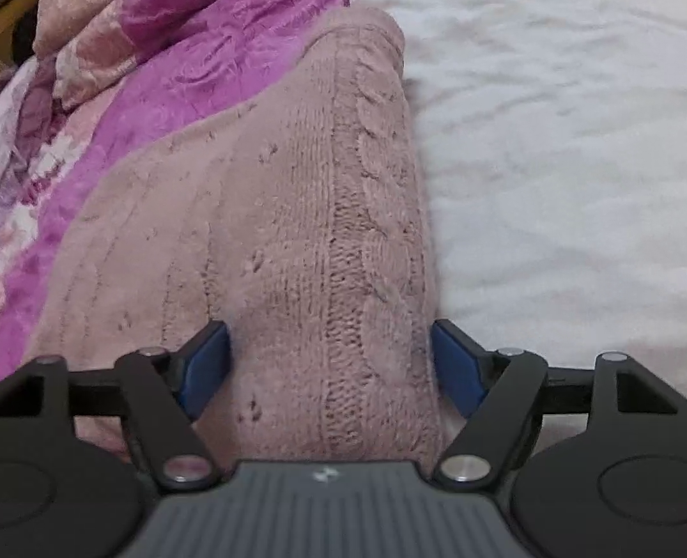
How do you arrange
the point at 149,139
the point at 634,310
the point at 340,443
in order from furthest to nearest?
the point at 149,139 > the point at 634,310 > the point at 340,443

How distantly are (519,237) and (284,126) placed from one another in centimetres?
9.5

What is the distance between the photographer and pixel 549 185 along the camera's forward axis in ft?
0.55

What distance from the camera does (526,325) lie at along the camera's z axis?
0.475 ft

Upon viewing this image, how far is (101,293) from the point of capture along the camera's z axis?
19.6cm

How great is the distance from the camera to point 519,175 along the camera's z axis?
177 mm

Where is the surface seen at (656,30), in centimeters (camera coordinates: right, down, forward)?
(16.8, -12.3, 18.5)

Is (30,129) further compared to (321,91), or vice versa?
(30,129)

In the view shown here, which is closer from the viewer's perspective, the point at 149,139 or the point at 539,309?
the point at 539,309

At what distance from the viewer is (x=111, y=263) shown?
0.671 ft

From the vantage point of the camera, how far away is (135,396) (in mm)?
76

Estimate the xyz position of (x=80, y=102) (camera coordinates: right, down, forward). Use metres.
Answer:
(-0.465, -0.299, 0.705)

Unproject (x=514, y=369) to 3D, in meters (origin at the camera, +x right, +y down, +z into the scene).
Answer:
(0.033, 0.018, 0.088)

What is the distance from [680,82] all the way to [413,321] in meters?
0.17

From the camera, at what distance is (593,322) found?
0.13 m

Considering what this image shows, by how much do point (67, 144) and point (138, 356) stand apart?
0.68 m

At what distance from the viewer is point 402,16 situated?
31.4cm

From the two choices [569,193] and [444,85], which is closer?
[569,193]

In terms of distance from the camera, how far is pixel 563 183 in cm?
16.4

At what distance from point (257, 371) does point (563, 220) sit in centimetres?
11.6

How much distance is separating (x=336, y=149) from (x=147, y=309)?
3.67 inches

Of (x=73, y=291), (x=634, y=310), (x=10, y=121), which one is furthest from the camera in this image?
(x=10, y=121)

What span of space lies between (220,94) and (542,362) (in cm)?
40.1
